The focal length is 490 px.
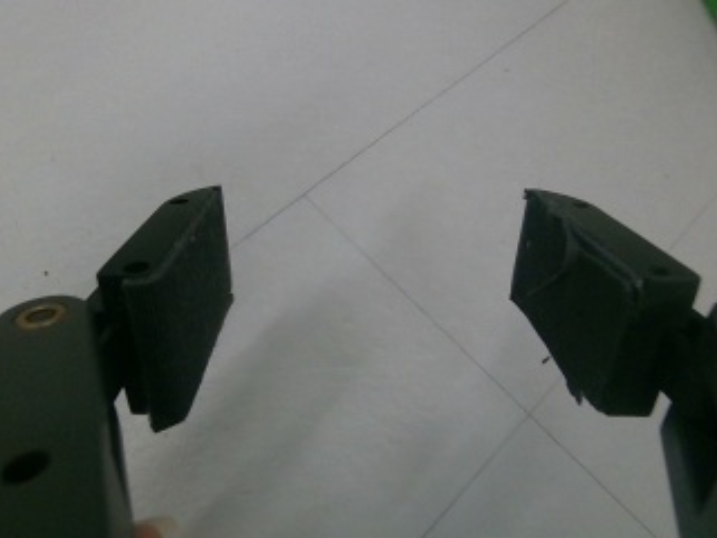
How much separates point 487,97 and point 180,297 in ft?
0.458

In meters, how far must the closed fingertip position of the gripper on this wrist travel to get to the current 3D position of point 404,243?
0.047

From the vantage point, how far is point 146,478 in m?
0.119

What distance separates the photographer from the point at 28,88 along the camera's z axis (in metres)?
0.166

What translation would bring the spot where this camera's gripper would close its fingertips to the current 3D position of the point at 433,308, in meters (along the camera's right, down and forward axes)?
(0.021, 0.016, 0.036)

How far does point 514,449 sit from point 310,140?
0.375 feet

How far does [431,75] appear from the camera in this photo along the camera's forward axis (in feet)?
0.597

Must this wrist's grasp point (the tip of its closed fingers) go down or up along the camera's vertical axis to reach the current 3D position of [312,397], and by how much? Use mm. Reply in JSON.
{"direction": "down", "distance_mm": 39}

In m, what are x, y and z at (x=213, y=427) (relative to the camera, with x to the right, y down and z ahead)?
(-0.038, 0.041, 0.125)

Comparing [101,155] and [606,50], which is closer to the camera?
[101,155]

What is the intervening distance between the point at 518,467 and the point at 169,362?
9.5 centimetres

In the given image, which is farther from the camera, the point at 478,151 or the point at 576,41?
the point at 576,41

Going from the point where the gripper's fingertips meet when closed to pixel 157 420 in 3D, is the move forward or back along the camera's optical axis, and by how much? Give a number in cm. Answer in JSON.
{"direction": "back", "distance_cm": 2.3}

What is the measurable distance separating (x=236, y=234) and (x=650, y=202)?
0.136 metres

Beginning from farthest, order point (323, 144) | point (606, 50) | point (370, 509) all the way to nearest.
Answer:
point (606, 50) → point (323, 144) → point (370, 509)

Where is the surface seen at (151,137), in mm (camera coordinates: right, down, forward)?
(-70, -44, 161)

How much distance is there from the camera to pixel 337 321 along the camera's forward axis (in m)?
0.140

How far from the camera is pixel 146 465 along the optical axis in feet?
0.393

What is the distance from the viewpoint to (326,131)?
168 millimetres

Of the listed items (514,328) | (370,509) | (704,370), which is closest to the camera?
(704,370)

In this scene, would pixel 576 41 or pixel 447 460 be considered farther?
pixel 576 41

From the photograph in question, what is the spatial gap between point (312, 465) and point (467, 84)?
141 millimetres

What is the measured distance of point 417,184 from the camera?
0.162 metres

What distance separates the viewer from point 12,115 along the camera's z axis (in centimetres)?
16.0

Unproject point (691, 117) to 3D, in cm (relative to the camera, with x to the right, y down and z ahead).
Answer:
(12.1, -5.5, 18.1)

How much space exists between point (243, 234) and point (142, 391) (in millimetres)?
74

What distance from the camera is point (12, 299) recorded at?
0.134 metres
